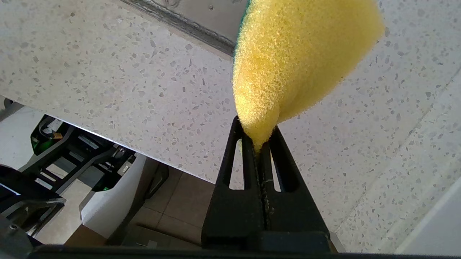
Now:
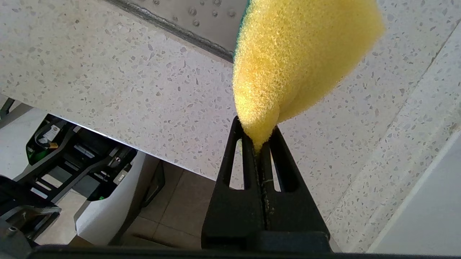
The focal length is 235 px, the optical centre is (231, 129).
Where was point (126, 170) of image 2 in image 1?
[130, 162]
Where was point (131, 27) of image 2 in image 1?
[131, 21]
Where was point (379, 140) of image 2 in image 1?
[399, 148]
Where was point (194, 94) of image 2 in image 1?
[200, 95]
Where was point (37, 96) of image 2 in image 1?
[32, 95]
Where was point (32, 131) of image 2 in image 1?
[36, 122]
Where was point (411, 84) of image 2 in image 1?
[439, 87]
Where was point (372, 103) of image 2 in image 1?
[394, 107]
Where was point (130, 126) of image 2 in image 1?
[132, 129]
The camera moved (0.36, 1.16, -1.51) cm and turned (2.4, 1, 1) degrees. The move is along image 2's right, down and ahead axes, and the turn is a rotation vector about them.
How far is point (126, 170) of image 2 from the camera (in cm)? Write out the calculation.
Match in image 1: (130, 162)
Lens distortion: small
Without the rotation = (130, 162) rotated by (-2.4, -1, -1) degrees = (125, 174)
Shift in y = 174 − 170 = 4 px, too small to triangulate
Estimated depth ≈ 96.5 cm
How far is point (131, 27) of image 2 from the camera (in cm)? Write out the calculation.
Match in image 1: (131, 21)
Lens distortion: small
Without the rotation = (131, 21) rotated by (-2.4, -1, -1) degrees = (126, 34)
Shift in y = 34 − 27 = 7 px, too small to triangulate
Estimated depth ≈ 18.3 cm
